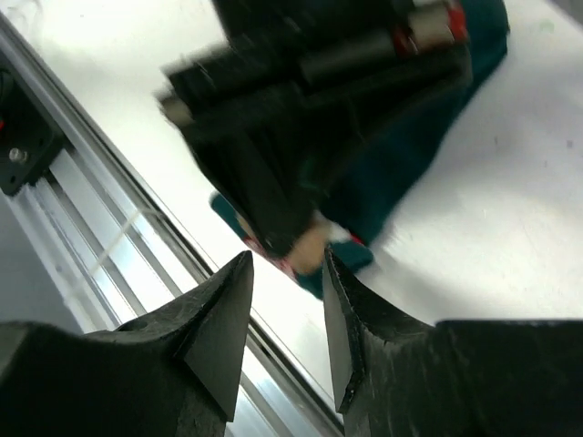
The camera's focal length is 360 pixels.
Q: lateral offset of the fabric at column 361, row 202 from the end effector's fingertips. Reply in plain English.
1.5 in to the right, approximately.
How far in the gripper's pointing direction does the fabric at column 361, row 202 lie beyond the fingertips? Reply in plain English.
About 1.7 in, forward only.
